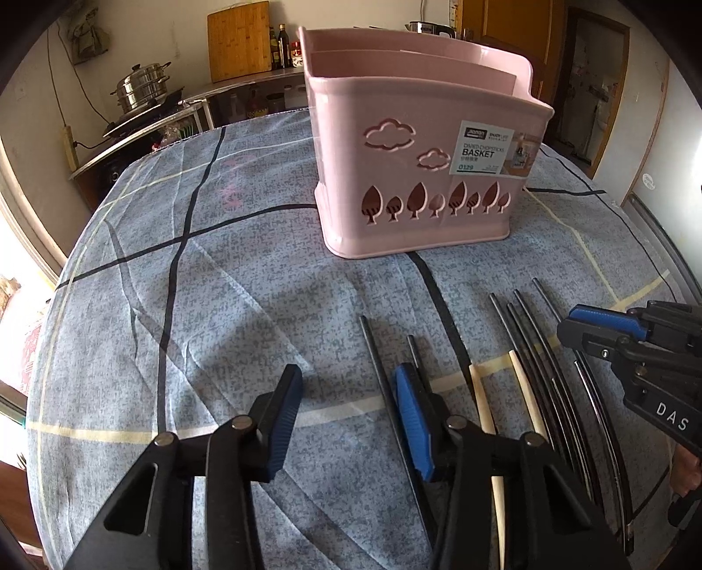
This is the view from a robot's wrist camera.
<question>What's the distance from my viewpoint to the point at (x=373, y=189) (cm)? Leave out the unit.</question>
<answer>13.5</answer>
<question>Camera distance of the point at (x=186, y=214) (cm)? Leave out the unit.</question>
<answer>20.3</answer>
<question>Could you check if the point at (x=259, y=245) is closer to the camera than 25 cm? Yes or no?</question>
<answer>Yes.</answer>
